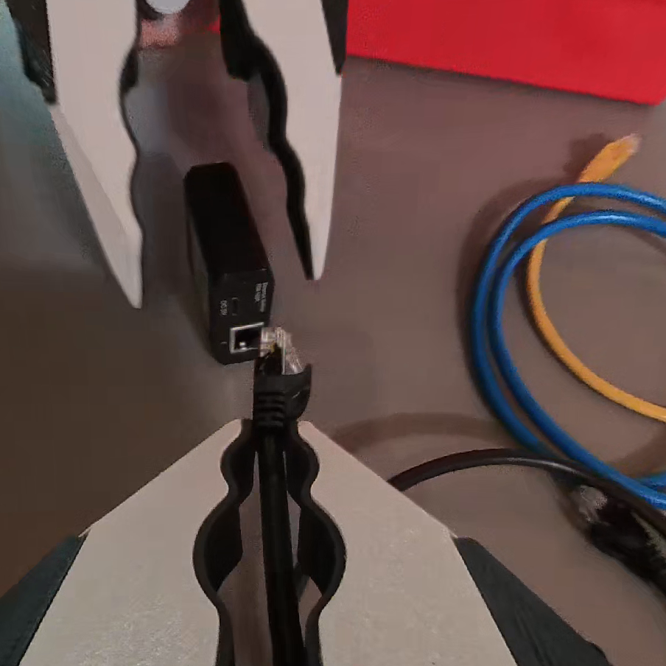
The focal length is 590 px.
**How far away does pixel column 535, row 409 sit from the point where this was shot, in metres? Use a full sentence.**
The estimated depth of pixel column 535, row 409 from the camera is 0.24 m.

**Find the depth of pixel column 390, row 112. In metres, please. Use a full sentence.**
In camera coordinates, pixel column 390, row 112 has a depth of 0.35 m.

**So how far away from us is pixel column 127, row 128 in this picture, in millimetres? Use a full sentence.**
The camera sees pixel column 127, row 128 at a depth of 198 mm.

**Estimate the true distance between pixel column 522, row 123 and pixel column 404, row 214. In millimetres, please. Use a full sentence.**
The vector from pixel column 522, row 123 to pixel column 404, row 214 has a length of 100 mm.

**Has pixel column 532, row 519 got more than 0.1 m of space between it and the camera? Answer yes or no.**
yes

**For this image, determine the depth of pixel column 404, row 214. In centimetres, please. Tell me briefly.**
Pixel column 404, row 214 is at a depth of 31 cm.

